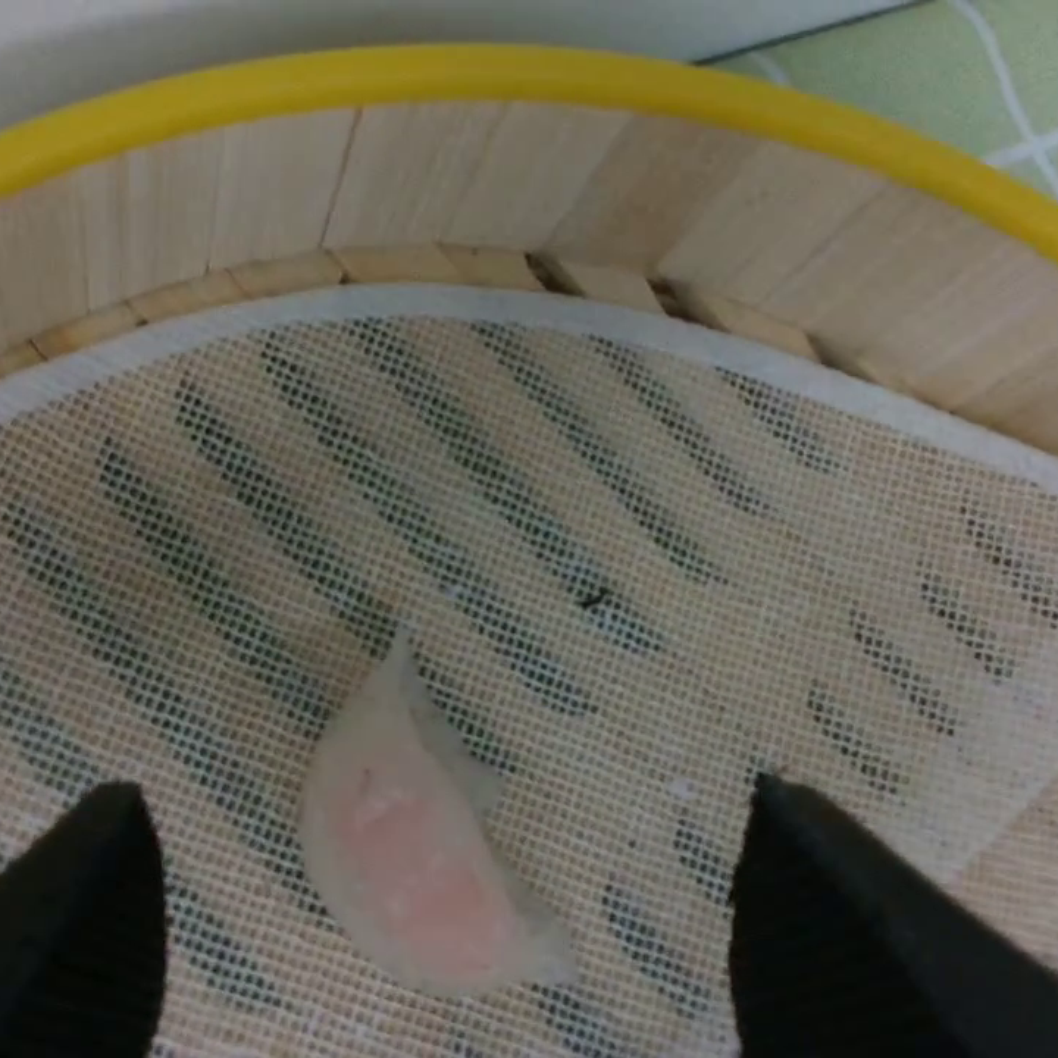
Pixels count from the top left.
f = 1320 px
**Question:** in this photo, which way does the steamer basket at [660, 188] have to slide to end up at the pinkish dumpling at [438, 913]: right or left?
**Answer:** left

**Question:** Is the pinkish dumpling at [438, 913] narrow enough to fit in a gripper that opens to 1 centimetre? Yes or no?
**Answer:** no

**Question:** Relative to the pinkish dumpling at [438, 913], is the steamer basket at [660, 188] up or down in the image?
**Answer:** up

